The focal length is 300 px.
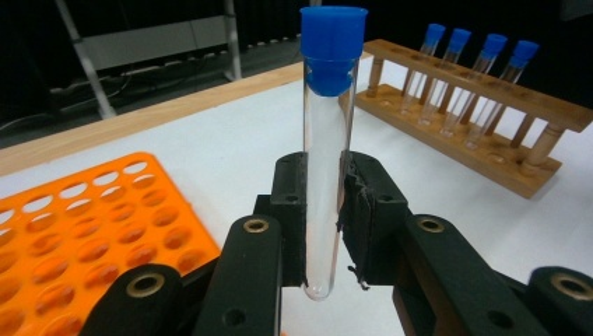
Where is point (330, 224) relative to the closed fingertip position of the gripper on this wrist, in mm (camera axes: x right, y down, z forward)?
(0, 9, -24)

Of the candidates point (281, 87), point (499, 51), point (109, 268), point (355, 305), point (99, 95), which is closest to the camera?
point (109, 268)

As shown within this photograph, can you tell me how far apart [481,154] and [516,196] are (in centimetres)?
5.4

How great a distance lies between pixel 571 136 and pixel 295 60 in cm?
204.3

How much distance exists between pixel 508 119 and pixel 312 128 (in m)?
0.442

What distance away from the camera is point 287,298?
0.702 ft

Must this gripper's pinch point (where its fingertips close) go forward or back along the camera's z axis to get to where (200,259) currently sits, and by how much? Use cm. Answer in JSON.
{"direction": "forward", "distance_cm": 6.9}

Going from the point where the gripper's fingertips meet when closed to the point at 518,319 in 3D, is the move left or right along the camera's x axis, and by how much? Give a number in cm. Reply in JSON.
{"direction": "right", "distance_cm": 2.5}

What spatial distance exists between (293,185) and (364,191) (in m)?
0.020

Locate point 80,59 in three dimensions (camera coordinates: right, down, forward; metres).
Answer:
(-0.984, -0.496, 1.370)

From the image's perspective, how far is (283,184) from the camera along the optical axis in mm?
87

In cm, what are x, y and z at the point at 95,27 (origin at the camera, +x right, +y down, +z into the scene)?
(-104.8, -73.7, 157.1)

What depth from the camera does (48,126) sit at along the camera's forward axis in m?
1.498

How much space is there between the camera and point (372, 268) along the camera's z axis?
80mm

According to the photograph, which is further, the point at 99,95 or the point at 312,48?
the point at 99,95

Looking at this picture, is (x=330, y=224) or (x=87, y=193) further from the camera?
(x=87, y=193)

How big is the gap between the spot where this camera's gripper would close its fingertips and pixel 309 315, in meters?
0.130

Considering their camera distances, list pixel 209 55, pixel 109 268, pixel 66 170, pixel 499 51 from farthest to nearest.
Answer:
pixel 209 55 → pixel 66 170 → pixel 499 51 → pixel 109 268

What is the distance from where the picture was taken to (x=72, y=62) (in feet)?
5.719

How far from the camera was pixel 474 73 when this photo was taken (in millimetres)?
309

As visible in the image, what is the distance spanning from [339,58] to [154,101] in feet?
6.180

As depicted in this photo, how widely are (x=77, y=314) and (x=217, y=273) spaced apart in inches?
5.89

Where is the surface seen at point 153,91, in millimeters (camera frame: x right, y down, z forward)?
(-858, -459, 1808)

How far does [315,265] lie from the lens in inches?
3.80

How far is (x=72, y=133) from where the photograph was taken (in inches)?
15.75

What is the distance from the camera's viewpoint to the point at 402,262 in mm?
75

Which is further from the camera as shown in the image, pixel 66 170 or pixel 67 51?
pixel 67 51
